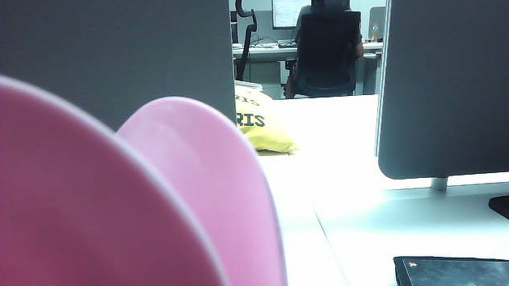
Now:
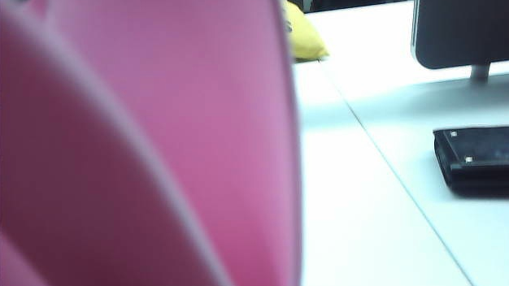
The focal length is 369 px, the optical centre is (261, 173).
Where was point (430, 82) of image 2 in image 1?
[394, 190]
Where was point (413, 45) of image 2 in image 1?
[376, 155]
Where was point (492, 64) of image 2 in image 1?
[450, 177]
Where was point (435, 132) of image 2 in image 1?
[395, 259]
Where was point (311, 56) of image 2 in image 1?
[282, 149]
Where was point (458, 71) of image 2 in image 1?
[419, 182]
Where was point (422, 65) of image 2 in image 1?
[384, 175]
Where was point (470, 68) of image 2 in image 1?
[430, 180]
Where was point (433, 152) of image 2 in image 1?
[395, 279]
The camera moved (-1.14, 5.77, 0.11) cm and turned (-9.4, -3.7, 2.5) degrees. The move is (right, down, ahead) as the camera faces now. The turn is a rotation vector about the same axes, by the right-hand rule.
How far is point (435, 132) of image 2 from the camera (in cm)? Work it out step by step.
Match in image 1: (395, 259)
Lens distortion: small
With the camera's turn undone = (395, 259) rotated by (9.4, 3.7, -2.5) degrees = (422, 192)
Disparity in y = 192 − 132 = 60 px
Pixels from centre = 192 − 173 = 19 px
Depth = (focal length × move down − pixels from centre × move ahead) / disparity = (369 × 5.77 − 19 × 0.11) / 60 = (2129.13 − 2.09) / 60 = 2127.04 / 60 = 35.5 cm
